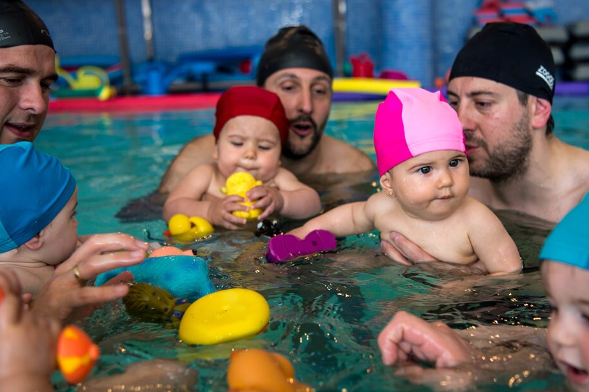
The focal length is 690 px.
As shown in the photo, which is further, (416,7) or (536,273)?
(416,7)

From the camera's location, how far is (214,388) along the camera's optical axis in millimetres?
2063

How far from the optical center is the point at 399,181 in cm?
318

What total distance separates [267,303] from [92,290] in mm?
846

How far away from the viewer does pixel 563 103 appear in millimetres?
9881

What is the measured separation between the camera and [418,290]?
116 inches

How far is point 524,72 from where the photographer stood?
372cm

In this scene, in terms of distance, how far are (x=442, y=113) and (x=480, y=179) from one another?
57.7 inches

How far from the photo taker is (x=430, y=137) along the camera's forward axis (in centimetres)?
303

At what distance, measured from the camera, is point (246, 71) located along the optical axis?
11.1m

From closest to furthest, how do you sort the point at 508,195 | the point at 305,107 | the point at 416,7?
the point at 508,195 → the point at 305,107 → the point at 416,7

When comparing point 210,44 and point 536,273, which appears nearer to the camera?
point 536,273

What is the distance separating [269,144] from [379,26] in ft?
28.2

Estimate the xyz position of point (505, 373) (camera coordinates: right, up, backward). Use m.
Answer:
(0.65, -0.55, -2.10)

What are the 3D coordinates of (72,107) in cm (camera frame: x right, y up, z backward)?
(-327, 130, -1045)

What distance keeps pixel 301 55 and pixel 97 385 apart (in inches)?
133

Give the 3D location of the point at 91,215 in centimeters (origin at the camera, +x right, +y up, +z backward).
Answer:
(-145, -14, -503)

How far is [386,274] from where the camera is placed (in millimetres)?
3170

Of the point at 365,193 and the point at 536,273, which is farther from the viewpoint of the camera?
the point at 365,193

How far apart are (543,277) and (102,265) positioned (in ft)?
4.49

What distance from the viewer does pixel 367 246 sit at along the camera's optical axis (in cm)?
377

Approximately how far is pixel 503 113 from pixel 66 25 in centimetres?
1048

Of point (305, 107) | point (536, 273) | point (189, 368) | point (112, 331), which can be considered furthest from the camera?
point (305, 107)
